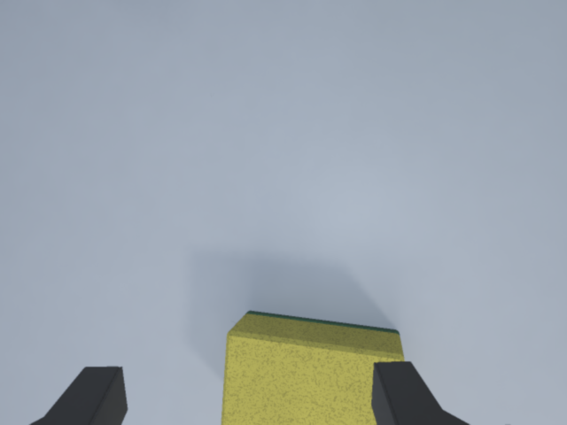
Prompt: Which is farther away in this picture, the sponge at pixel column 302, row 370 or the point at column 143, row 254? Answer in a sentence.
Response: The point at column 143, row 254 sits farther back.

Prompt: Tell me which of the point at column 500, row 136 and the point at column 126, row 69 is more distant from the lens. Tell me briefly.
Response: The point at column 126, row 69.

Prompt: Is the point at column 271, row 65 set back farther from the camera than the point at column 371, row 375? (Y/N)
Response: Y

